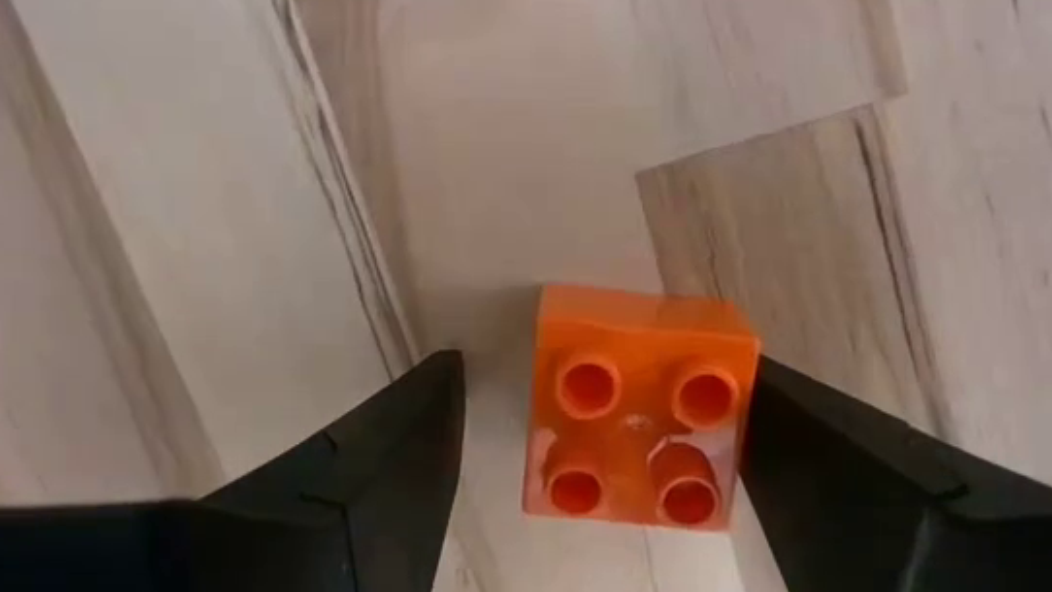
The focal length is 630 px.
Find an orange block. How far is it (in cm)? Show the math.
Location: (645, 356)
Edge pixels: (631, 523), (652, 295)
Apparent size = √((652 − 631)² + (523 − 295)²) = 229 px
Actual size ≈ 3.2 cm
Depth = focal length × actual size ÷ apparent size = 630 × 3.2 ÷ 229 = 8.8 cm
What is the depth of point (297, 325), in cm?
9.7
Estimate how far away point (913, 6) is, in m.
0.083
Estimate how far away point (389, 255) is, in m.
0.094
